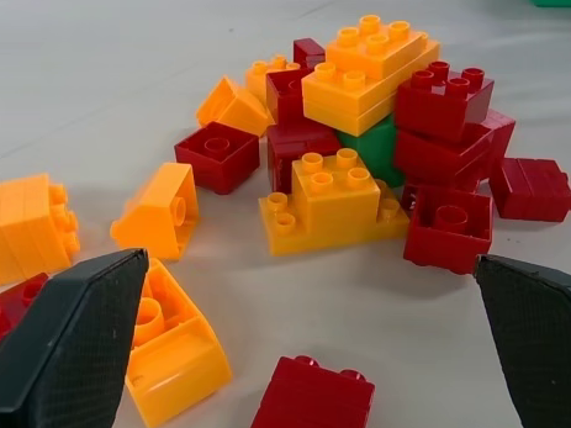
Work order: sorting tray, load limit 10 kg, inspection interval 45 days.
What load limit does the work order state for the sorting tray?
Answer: The stated load limit is 10 kg.
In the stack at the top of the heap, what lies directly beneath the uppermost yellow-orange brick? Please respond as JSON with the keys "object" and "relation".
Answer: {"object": "another yellow-orange brick", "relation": "under"}
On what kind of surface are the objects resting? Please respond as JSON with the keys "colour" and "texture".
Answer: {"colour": "light grey", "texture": "smooth"}
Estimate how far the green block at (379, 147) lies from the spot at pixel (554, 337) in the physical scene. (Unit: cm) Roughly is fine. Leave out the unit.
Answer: 15
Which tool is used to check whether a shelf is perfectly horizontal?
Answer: A spirit level.
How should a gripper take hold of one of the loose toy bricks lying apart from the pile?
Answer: Gently, by two opposite sides.
